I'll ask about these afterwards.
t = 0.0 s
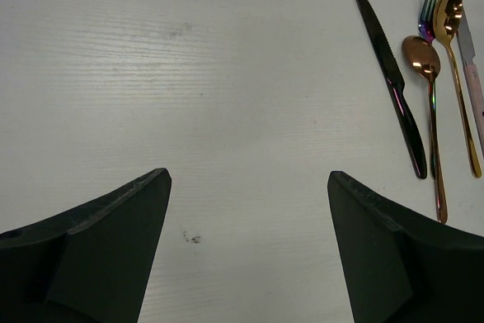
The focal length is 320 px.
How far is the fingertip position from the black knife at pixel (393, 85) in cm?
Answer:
24.8 cm
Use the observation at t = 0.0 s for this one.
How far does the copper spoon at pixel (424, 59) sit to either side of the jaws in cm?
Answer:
17.7 cm to the right
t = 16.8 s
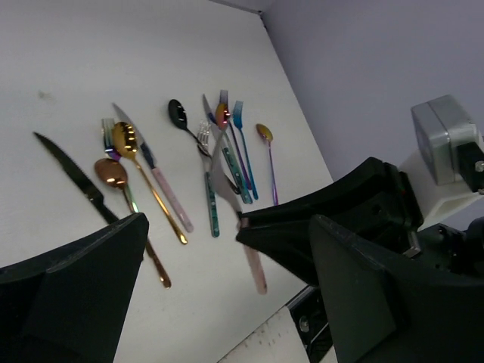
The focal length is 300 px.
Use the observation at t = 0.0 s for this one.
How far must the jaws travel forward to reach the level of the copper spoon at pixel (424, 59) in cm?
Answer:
19.8 cm
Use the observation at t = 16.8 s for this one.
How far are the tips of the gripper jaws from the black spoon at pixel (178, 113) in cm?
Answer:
39.8 cm
